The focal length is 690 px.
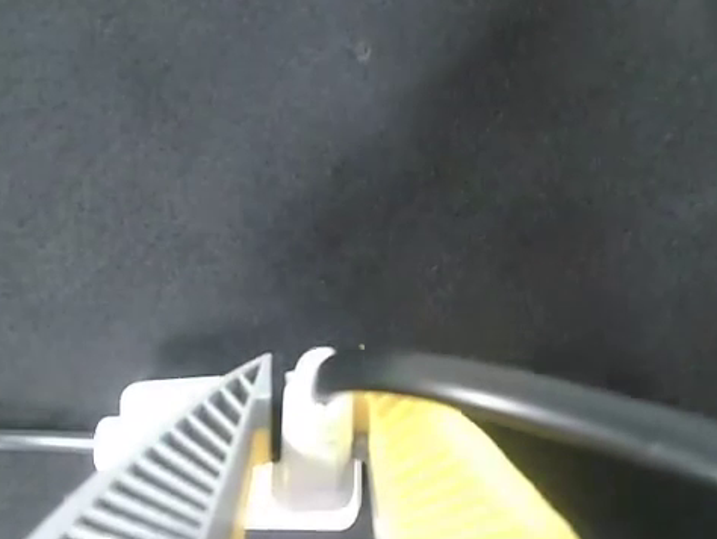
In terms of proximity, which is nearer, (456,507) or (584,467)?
(456,507)

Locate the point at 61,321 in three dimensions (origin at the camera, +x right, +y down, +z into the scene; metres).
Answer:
(-0.061, 0.011, 0.139)

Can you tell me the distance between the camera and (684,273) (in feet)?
0.44

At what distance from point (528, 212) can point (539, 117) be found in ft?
0.06

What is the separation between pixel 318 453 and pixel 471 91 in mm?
74

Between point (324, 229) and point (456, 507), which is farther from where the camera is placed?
point (324, 229)

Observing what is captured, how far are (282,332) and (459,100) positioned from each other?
5.7 cm

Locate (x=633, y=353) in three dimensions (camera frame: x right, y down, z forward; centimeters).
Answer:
(5.2, 1.6, 13.5)

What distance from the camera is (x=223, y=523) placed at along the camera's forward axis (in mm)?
90

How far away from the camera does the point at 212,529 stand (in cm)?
8.6

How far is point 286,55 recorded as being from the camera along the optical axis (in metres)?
0.14

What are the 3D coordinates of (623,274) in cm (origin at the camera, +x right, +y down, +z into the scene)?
(5.1, 0.1, 13.5)

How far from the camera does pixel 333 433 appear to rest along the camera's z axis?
0.11m

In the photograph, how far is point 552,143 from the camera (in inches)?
5.32

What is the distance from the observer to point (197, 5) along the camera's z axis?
13.8 cm

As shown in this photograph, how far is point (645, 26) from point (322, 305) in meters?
0.08

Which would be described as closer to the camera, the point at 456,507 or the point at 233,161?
the point at 456,507

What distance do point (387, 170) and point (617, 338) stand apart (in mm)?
55

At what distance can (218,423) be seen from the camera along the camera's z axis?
0.341 feet

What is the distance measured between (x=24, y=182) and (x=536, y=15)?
0.11 metres

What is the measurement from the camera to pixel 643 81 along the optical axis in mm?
134
